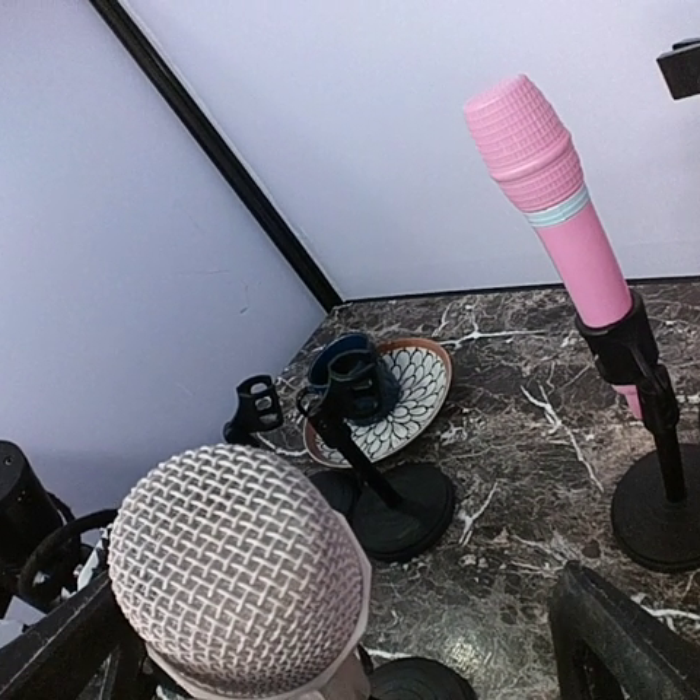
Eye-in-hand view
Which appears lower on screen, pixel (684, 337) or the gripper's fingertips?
the gripper's fingertips
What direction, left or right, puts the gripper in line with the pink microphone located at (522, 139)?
right
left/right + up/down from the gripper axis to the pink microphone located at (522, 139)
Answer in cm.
right 7.8; up 8.6
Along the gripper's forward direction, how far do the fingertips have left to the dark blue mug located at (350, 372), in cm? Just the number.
28.7
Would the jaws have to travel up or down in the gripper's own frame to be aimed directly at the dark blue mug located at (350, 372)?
down
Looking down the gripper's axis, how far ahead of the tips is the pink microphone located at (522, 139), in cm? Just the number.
15.8
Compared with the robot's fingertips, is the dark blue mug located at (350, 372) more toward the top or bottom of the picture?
top
